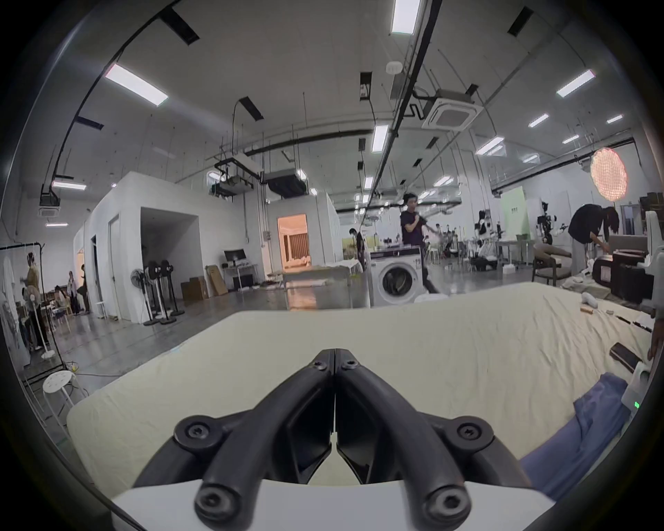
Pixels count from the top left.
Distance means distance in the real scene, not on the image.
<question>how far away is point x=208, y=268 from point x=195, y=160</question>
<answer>479.7 centimeters</answer>
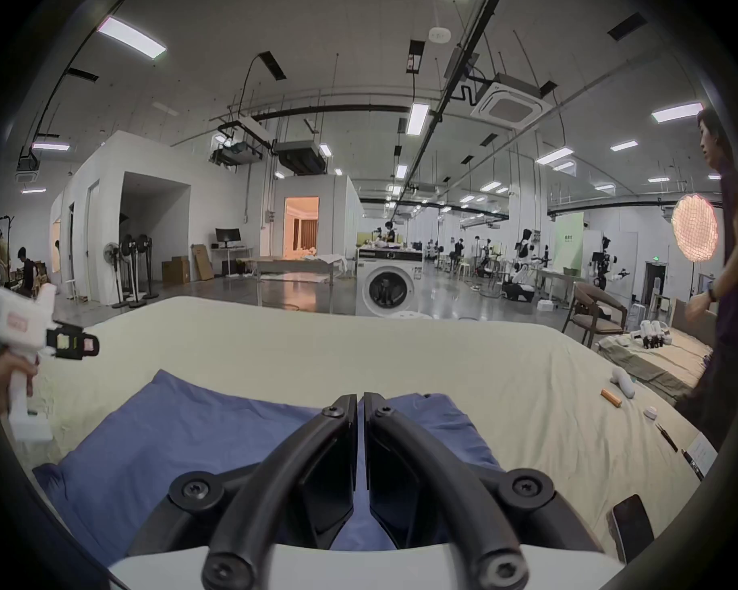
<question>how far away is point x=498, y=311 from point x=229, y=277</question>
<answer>601.1 centimeters</answer>
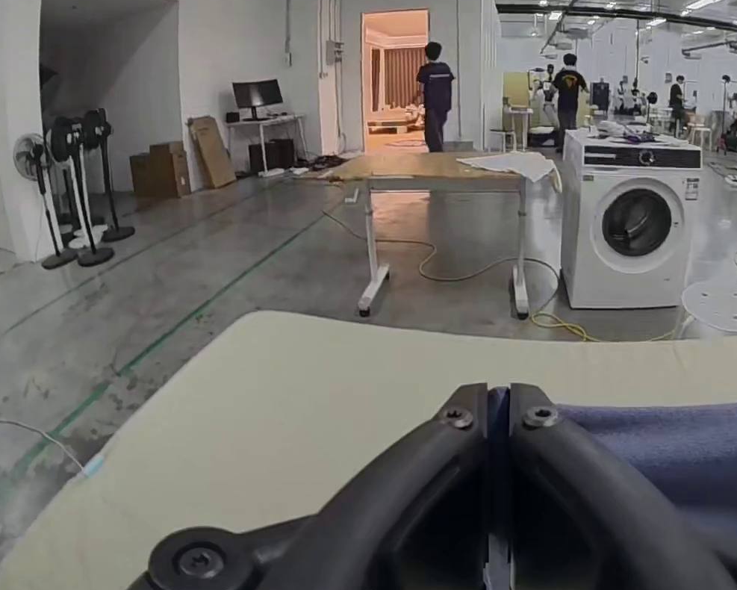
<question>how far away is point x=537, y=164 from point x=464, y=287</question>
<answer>87.4 centimeters</answer>
